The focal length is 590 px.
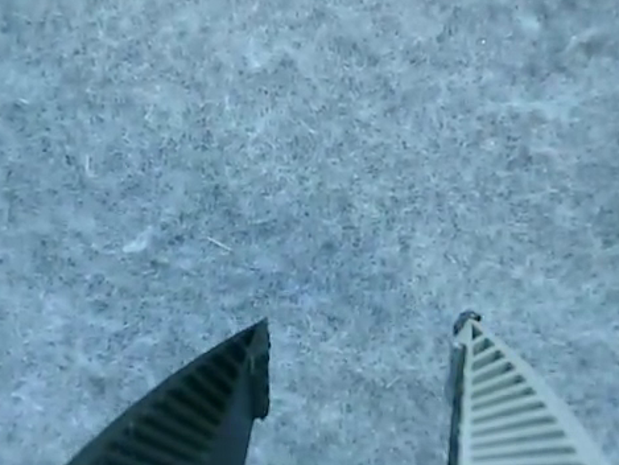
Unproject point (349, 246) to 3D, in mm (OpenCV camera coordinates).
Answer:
(10, 3, 144)

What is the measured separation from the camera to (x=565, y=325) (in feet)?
0.456

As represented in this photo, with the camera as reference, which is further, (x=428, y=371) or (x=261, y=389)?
(x=428, y=371)

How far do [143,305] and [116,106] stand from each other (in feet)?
0.164

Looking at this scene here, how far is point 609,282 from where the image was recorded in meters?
0.138

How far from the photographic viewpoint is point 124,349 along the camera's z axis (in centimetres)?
15.0

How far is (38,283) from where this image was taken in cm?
15.2

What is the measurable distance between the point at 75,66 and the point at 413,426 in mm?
121

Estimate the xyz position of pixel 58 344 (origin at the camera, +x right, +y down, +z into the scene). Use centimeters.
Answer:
(-6.4, 2.9, 15.2)

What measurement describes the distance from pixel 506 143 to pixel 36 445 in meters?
0.140

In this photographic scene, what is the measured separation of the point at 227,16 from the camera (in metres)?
0.146

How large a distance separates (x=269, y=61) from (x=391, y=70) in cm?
2.9

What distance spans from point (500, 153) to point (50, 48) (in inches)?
4.45

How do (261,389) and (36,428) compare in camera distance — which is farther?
(36,428)

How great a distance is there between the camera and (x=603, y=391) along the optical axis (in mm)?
138

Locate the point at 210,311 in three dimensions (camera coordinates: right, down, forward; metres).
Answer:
(-0.025, 0.020, 0.147)

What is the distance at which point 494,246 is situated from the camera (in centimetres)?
14.1

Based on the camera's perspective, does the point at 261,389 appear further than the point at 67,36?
No

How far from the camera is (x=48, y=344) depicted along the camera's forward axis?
0.152 m

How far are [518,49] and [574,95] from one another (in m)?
0.017

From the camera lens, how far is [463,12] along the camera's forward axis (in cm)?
14.0
